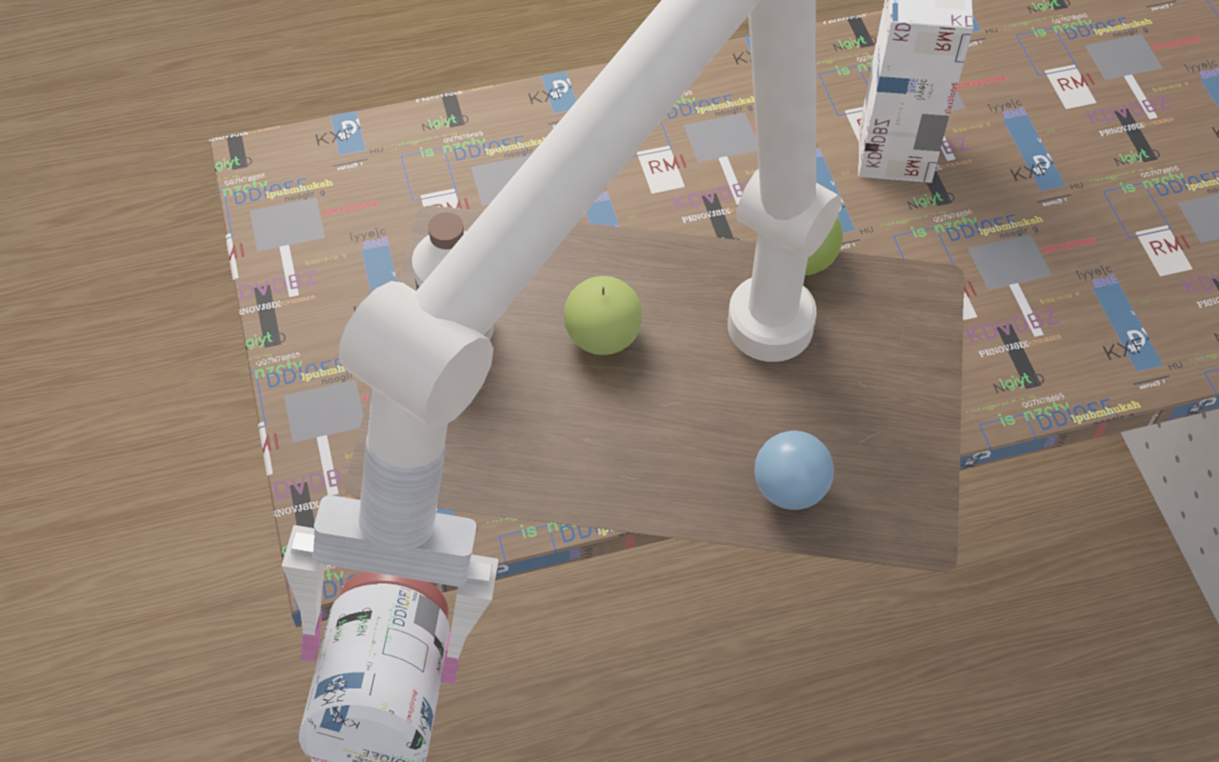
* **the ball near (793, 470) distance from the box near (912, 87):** 0.39m.
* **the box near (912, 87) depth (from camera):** 1.47m.
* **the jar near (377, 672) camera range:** 1.07m.
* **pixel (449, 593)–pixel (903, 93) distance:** 1.05m.
